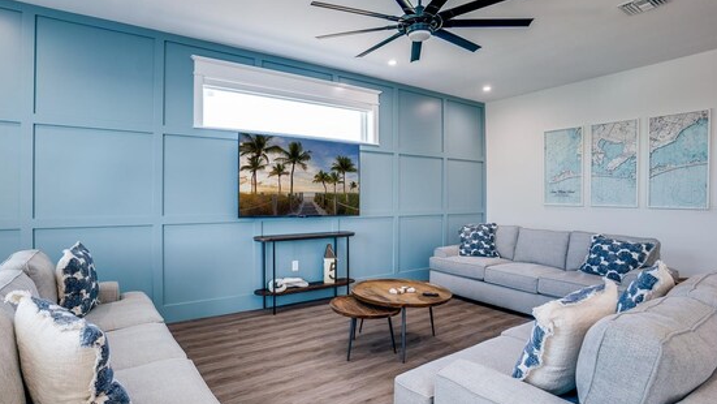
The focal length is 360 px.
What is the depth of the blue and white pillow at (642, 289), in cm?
170.3
